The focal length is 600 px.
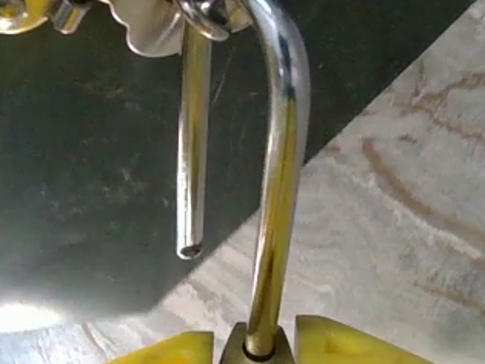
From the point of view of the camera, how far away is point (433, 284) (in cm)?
11.2

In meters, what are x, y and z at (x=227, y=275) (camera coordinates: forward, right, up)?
(0.155, -0.004, -0.023)

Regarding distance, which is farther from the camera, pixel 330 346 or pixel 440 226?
pixel 440 226

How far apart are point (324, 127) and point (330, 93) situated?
0.036 feet

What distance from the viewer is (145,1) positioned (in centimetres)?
7.5

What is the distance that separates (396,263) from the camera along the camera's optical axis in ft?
0.386

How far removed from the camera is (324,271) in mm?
131

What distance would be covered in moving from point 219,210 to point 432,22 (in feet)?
0.205

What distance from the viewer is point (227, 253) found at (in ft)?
0.510

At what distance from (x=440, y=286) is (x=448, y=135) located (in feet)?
0.090

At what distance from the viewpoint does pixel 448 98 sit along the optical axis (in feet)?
0.360

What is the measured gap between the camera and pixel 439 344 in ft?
0.363

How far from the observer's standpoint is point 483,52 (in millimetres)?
105

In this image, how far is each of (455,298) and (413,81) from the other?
0.134 feet

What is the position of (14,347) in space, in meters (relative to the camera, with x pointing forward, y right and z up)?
(0.253, -0.094, -0.067)

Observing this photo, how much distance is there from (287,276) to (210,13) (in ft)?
0.268

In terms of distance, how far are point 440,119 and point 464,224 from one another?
20 millimetres

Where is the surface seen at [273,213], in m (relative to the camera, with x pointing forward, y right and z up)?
(0.076, 0.004, -0.004)

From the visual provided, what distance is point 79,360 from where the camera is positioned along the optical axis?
0.212 metres
